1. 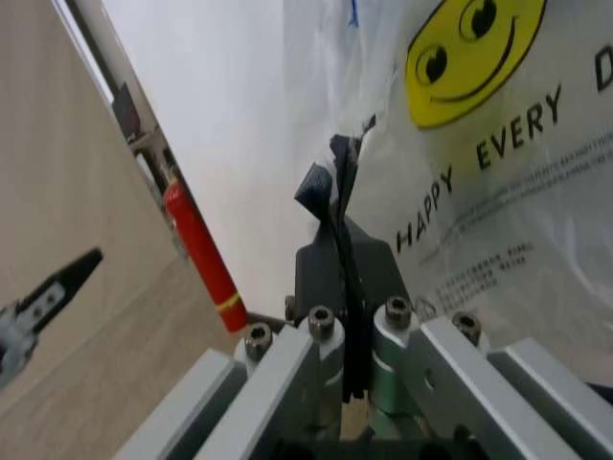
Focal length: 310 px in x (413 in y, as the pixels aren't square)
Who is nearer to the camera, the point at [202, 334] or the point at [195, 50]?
Looks like the point at [195, 50].
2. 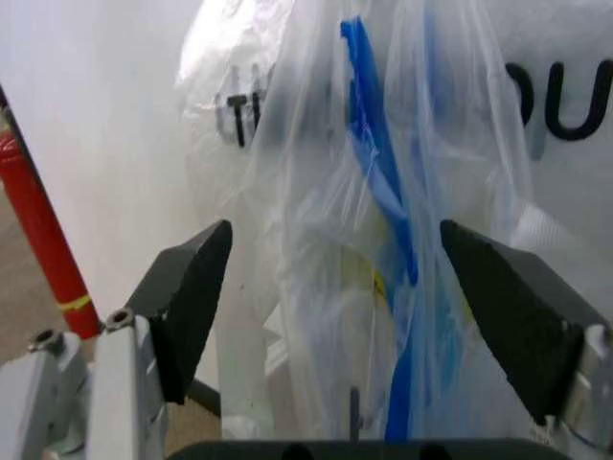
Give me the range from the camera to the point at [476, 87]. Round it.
I'd estimate 0.2 metres.
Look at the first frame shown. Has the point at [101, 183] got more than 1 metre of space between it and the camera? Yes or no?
Yes
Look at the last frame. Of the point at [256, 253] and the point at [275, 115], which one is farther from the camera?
The point at [256, 253] is further.
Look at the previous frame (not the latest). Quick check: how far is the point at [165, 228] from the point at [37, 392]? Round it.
Straight line: 0.9 metres.
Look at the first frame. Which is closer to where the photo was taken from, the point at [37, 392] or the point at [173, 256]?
The point at [37, 392].
